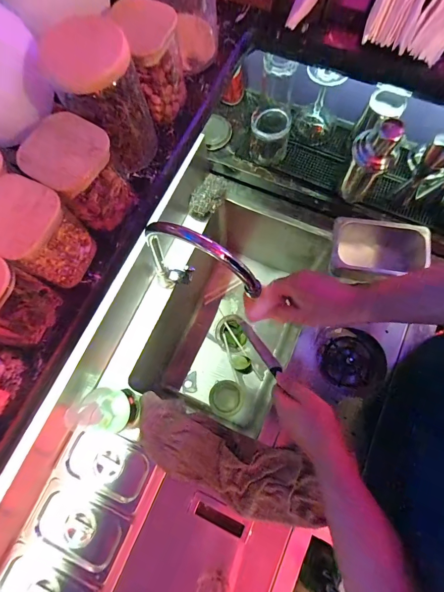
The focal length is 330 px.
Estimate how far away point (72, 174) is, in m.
0.340
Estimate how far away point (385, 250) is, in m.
0.598
